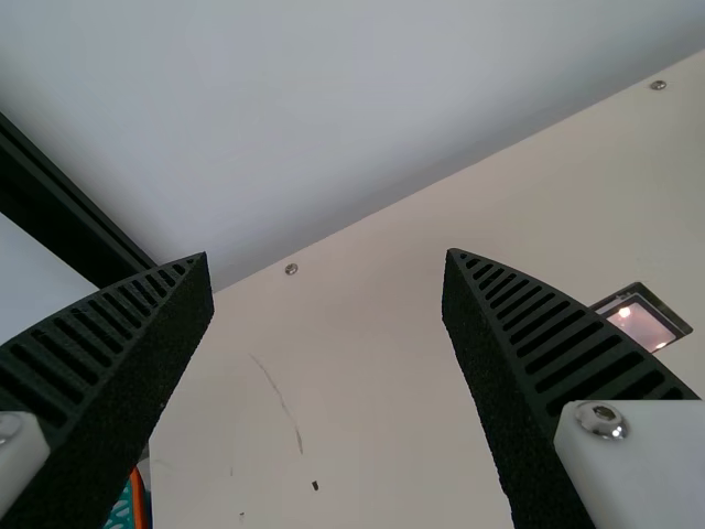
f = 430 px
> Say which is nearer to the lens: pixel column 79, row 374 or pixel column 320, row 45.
Looks like pixel column 79, row 374.
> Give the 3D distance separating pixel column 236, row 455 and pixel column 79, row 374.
They're about 11.6 inches apart.
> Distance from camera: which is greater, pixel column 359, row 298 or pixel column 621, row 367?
It's pixel column 359, row 298.
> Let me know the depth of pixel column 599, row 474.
Its depth is about 2.3 inches.
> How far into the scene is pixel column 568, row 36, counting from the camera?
Somewhere near 18.2 inches.
